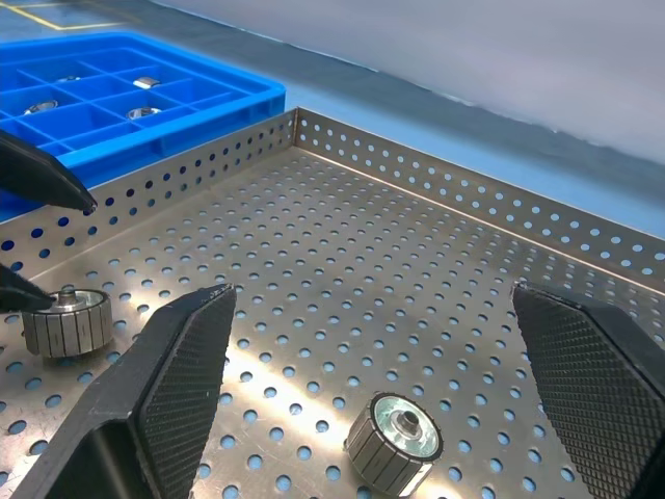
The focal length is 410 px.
Q: Measure the roller at (395, 441) to the spot at (276, 386), straight line. Roughly is fine.
A: About 0.07 m
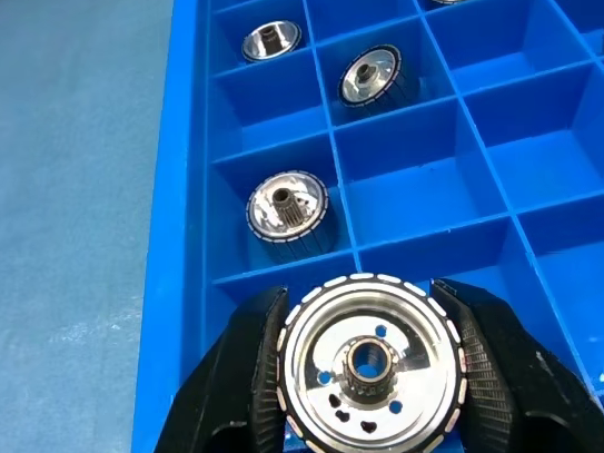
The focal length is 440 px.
Q: Measure the metal roller at (370, 372) to the spot at (16, 139), straight line. Roughly is fine.
A: About 0.31 m
